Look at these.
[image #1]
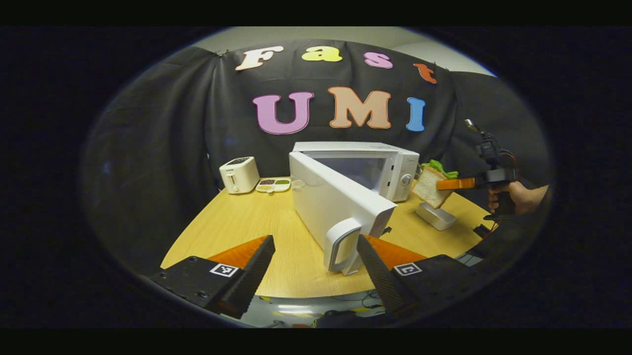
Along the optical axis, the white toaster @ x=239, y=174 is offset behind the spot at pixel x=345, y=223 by 428mm.
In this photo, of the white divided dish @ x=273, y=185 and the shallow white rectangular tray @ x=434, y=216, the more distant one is the white divided dish.
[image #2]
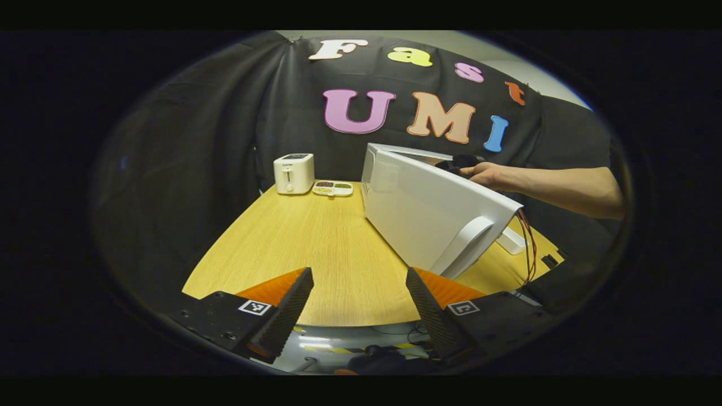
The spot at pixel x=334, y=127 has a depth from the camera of 716mm.
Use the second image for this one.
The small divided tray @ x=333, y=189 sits 722mm from the camera.
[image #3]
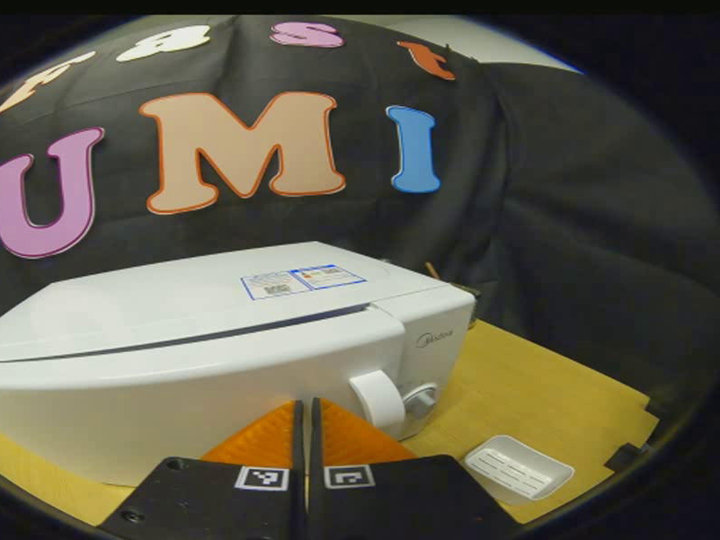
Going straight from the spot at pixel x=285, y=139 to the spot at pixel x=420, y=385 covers 478mm.
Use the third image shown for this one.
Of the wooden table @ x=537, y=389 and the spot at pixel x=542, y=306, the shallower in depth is the wooden table @ x=537, y=389.
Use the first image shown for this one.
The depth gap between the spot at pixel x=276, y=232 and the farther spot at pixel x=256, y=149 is 370mm.
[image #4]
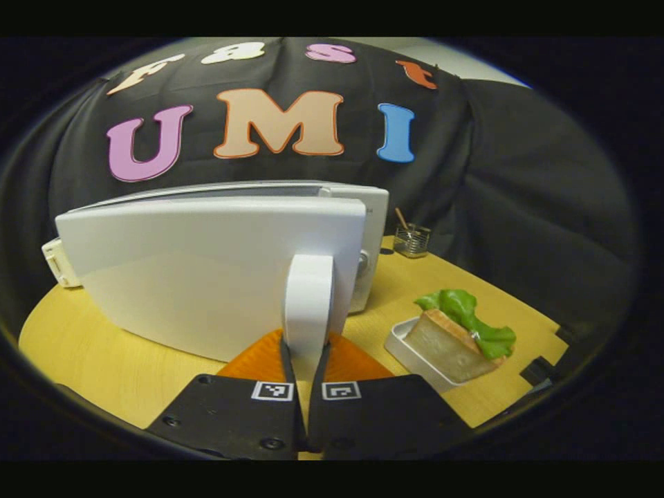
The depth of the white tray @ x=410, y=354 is 209mm.
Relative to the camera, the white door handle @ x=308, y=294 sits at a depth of 105mm.
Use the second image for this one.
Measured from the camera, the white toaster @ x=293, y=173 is 592mm away.
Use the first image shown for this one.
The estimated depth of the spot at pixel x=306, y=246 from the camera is 362mm.
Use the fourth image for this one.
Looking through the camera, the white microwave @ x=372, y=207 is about 260mm away.
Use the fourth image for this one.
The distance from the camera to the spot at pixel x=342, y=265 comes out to 129mm.
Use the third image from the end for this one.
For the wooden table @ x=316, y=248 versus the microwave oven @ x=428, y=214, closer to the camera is the microwave oven.
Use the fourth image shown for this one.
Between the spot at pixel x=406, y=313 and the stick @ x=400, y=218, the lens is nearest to the spot at pixel x=406, y=313.
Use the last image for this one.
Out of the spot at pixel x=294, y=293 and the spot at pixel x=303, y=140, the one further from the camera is the spot at pixel x=303, y=140.
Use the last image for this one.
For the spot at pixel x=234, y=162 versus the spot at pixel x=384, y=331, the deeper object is the spot at pixel x=234, y=162.
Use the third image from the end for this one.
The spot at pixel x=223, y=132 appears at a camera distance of 524mm.
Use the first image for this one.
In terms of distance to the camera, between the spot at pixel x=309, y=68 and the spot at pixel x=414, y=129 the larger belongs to the spot at pixel x=414, y=129.
